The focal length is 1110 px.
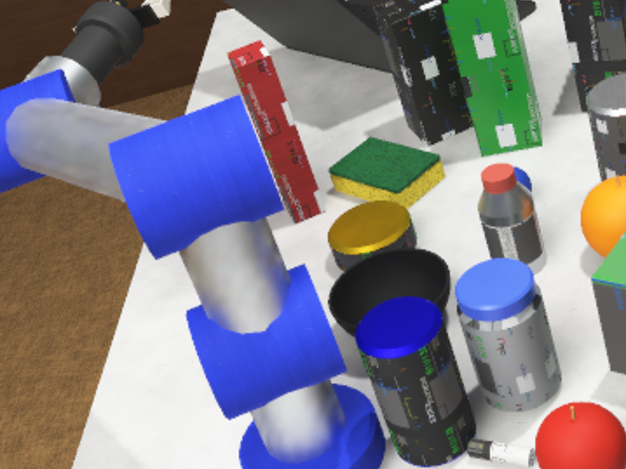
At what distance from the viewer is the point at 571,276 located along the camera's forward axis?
0.98 m

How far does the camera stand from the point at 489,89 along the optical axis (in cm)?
114.3

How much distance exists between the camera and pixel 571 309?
0.95 metres

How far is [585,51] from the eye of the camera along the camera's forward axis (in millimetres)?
1156

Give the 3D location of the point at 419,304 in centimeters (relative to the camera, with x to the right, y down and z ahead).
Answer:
(7.9, 5.1, 82.0)

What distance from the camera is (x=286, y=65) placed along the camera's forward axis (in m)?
1.54

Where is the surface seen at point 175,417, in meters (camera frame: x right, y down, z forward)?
(-0.120, 0.161, 0.997)

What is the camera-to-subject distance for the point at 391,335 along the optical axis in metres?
0.80

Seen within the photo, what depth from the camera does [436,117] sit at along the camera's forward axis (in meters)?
1.23

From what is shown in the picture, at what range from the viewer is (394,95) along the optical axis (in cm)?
137.1

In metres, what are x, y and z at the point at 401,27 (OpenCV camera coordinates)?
(0.094, -0.220, 1.166)

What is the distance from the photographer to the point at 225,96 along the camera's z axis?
151.4cm
